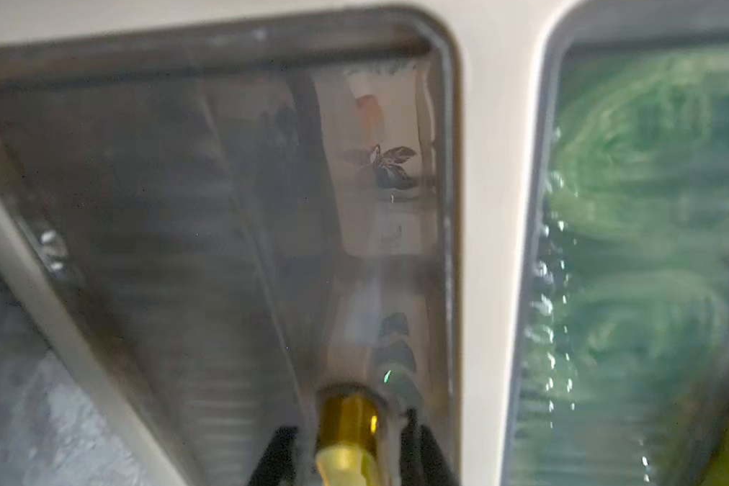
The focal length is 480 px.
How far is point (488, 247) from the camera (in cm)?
7.1
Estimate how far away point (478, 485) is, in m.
0.101
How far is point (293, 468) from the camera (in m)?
0.085
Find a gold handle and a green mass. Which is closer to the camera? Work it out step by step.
Gold handle: pixel (351, 482), depth ≈ 8.8 cm
Green mass: pixel (677, 189), depth ≈ 6.5 cm
Comparison: 6.5 < 8.8
Answer: green mass
